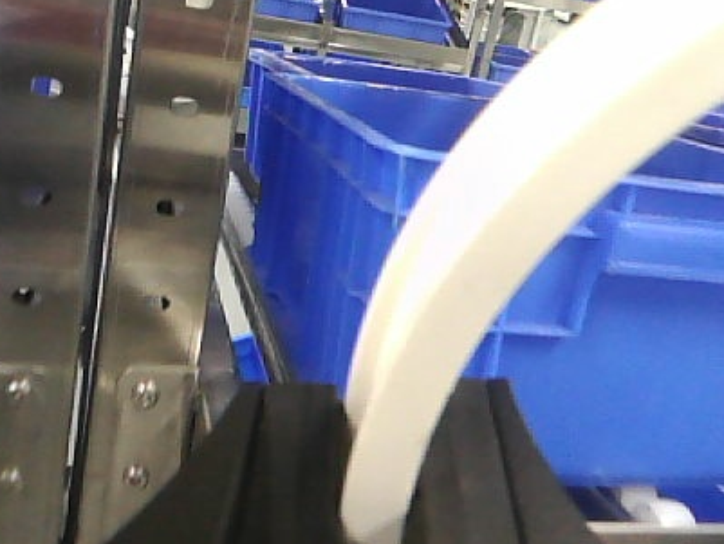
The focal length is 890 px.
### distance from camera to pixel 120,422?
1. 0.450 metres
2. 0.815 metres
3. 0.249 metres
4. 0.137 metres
1

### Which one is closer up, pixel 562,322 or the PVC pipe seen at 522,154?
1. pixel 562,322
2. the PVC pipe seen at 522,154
2

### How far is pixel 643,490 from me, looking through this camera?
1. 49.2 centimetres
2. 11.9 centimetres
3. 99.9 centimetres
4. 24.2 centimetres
1

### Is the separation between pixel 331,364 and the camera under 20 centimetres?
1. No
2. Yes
1

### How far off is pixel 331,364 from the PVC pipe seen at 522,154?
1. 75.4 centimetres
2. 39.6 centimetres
2

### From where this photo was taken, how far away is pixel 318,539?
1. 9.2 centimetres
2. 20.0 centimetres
1

